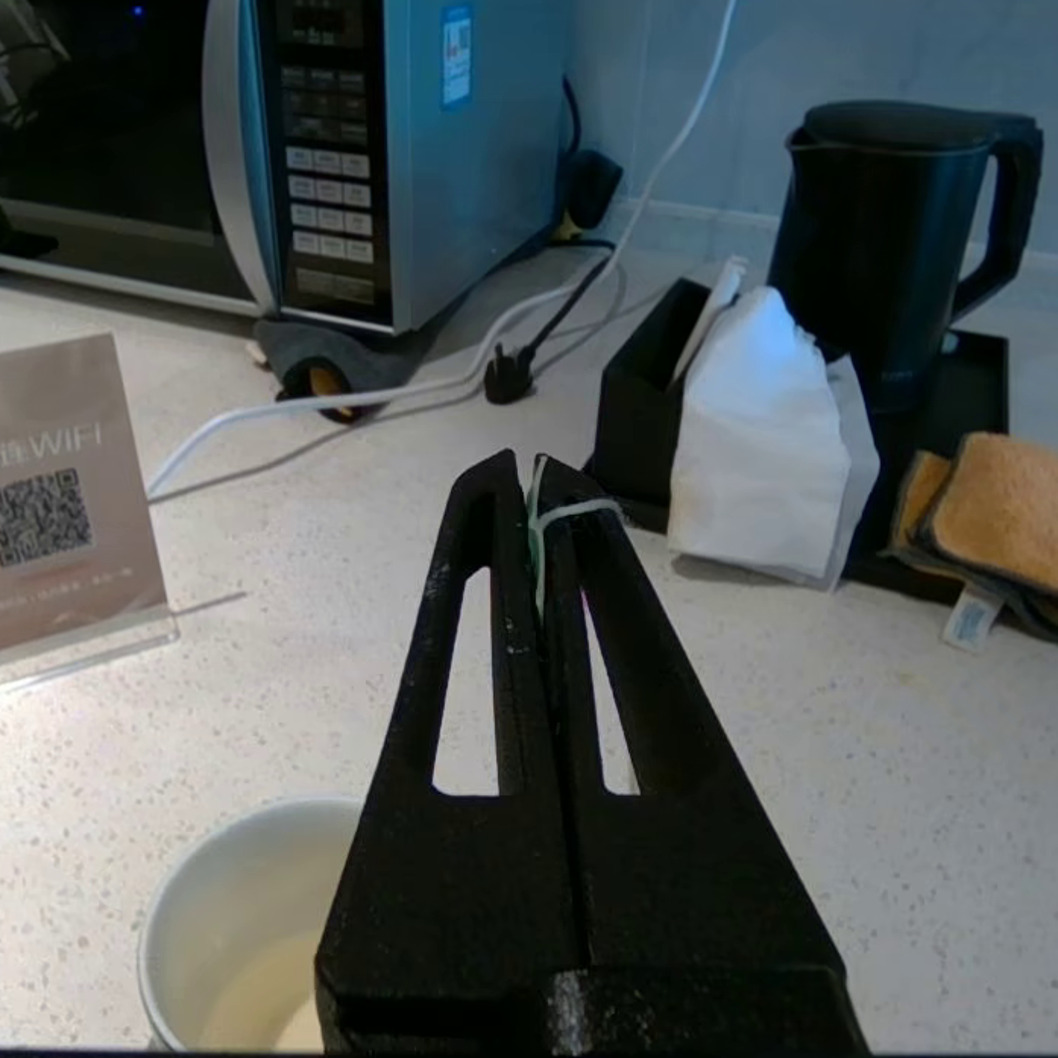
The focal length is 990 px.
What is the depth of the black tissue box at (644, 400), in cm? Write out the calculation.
Physical span ≈ 4.3 cm
Endpoints: (601, 392), (680, 407)
Apparent span = √((680 - 601)² + (407 - 392)²) = 80 px
Depth = focal length × physical span / apparent span = 990 × 4.3 / 80 = 53.2 cm
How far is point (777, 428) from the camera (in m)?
0.521
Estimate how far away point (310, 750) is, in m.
0.438
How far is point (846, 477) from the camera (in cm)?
51.3
